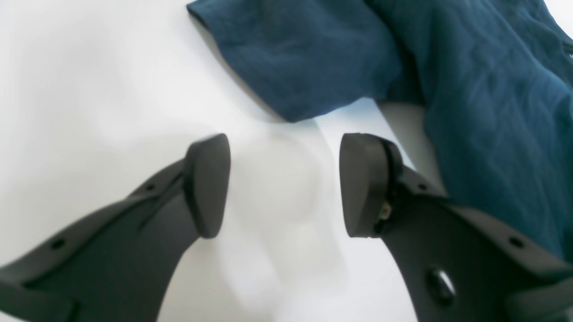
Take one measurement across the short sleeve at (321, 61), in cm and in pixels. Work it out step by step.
Actual size ≈ 9.1 cm
Edge pixels: (226, 61), (399, 61)
Size in the image = 399 - 226 = 173 px
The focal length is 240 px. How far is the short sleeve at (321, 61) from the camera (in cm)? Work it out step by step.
Depth = focal length × actual size / size in the image = 240 × 9.1 / 173 = 12.6 cm
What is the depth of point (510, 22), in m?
0.195
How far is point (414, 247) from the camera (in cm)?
7.5
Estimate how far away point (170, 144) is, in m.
0.117
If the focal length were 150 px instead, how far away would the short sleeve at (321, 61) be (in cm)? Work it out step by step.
Depth = focal length × actual size / size in the image = 150 × 9.1 / 173 = 7.9 cm
